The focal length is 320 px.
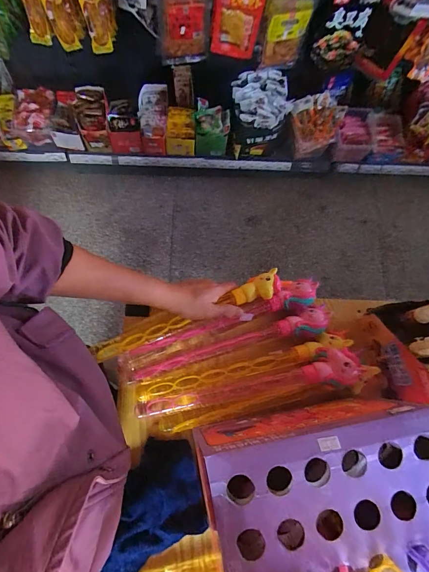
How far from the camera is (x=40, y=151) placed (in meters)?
1.361

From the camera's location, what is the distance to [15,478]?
0.164 meters

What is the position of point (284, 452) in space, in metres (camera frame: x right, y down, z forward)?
(0.070, 0.170, 0.325)

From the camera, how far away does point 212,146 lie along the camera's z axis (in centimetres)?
136.4

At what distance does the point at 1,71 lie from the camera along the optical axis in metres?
1.300

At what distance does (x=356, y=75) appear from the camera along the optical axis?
1.372 meters

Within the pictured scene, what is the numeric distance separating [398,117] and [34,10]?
4.908 ft

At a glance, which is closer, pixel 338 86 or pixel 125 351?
pixel 125 351

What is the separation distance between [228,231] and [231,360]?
106.8 centimetres

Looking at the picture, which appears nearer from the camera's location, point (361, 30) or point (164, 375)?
point (164, 375)

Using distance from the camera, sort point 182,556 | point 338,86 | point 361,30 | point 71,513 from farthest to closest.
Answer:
point 338,86 → point 361,30 → point 182,556 → point 71,513

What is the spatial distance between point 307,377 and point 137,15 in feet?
3.968

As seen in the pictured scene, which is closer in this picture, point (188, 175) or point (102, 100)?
point (102, 100)

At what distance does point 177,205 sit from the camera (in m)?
1.523

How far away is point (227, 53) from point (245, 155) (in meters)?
0.359

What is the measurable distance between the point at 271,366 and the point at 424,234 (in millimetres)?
1539

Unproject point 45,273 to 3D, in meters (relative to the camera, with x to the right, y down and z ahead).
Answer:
(-0.199, -0.014, 0.359)

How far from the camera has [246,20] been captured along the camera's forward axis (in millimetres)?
1052

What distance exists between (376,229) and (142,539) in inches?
61.06

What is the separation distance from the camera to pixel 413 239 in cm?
166.3

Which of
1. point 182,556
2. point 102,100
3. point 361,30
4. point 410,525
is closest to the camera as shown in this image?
point 410,525

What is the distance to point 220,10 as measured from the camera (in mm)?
1035

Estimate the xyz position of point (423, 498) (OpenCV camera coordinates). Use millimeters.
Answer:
(211, 217, 336)
